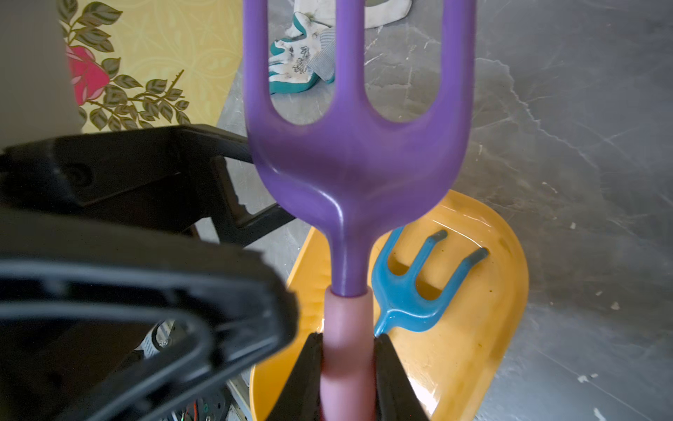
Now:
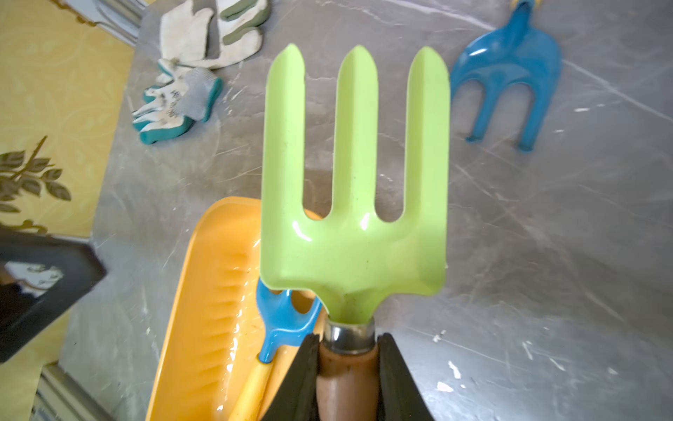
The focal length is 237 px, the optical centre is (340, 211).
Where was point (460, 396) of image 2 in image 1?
out of view
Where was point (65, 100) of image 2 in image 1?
[202, 39]
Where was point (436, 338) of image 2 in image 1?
[583, 378]
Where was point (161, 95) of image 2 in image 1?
[290, 49]
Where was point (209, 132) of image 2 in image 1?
[331, 94]
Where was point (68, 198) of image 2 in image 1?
hidden
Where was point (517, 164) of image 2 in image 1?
out of view
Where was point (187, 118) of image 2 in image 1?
[315, 76]
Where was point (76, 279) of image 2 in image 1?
moved
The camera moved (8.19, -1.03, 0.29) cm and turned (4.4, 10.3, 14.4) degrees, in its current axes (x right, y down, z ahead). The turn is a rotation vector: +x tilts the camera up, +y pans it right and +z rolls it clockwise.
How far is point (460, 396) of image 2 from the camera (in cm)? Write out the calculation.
In image 1: out of view, so can't triangulate
Estimated depth ≈ 16.2 cm
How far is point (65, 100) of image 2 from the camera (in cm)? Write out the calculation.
In image 1: (202, 39)
Lens distortion: small, but non-square pixels can throw off triangulation
Estimated depth ≈ 48.4 cm
